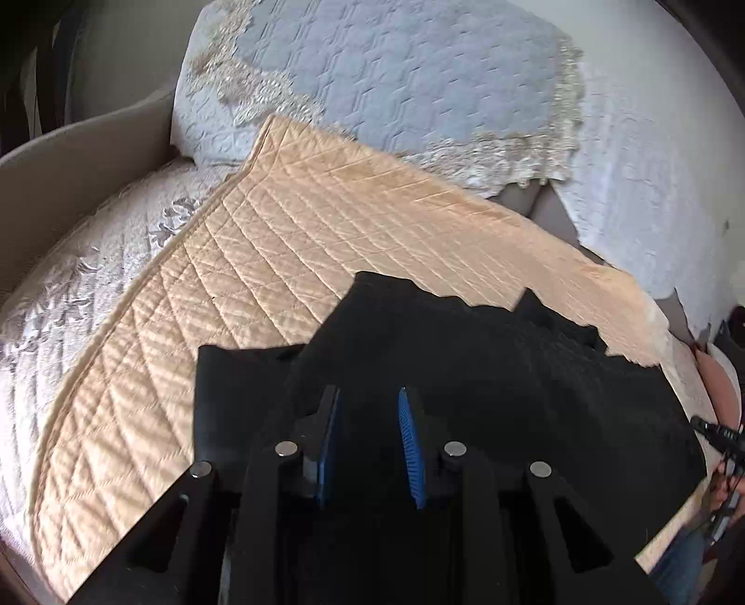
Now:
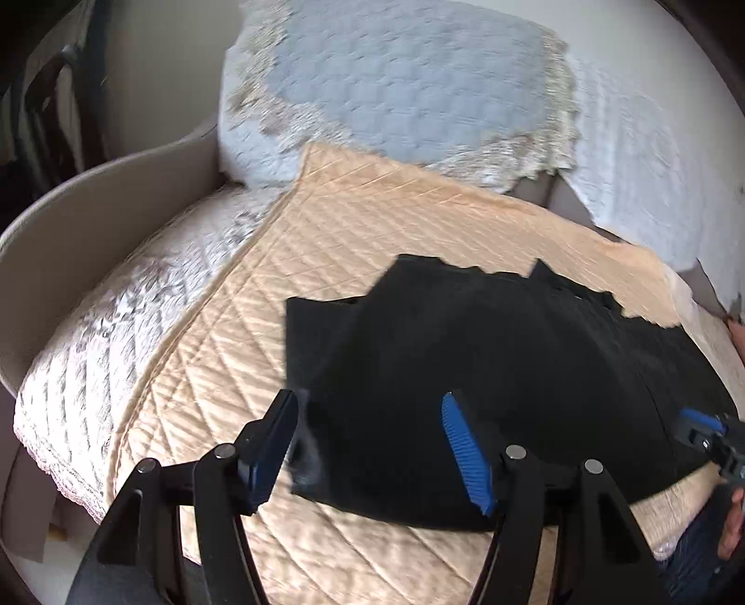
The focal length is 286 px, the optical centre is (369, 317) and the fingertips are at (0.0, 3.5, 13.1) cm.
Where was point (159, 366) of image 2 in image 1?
[54, 432]
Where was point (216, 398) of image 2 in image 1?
[117, 491]
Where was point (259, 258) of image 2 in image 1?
[181, 267]
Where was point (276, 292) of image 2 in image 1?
[192, 326]
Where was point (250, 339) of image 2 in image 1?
[154, 404]
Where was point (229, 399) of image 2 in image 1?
[132, 492]
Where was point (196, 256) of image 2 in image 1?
[113, 258]
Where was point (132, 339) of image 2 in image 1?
[34, 379]
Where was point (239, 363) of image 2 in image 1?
[141, 441]
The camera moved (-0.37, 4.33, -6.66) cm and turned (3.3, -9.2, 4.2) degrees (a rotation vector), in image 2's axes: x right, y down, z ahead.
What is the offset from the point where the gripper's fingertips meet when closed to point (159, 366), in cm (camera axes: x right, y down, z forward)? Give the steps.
In image 1: (54, 432)
Lens distortion: too large to triangulate
Depth: about 15.5 cm
Right of the camera: about -14.3 cm
Down from the camera: about 3.3 cm
Offset = (right, down, depth) - fingertips = (-14.3, 3.3, 15.5) - (0.0, 3.5, 13.1) = (-14.3, -0.2, 2.4) cm
Would closing now pinch that exact spot? no
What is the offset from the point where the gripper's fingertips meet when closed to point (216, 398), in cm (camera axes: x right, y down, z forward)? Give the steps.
In image 1: (117, 491)
Lens distortion: too large to triangulate
Depth: about 15.3 cm
Right of the camera: about -9.4 cm
Down from the camera: about 5.0 cm
Offset = (right, down, depth) - fingertips = (-9.4, 5.0, 15.3) - (0.0, 3.5, 13.1) = (-9.4, 1.5, 2.2) cm
Would closing now pinch that exact spot? no
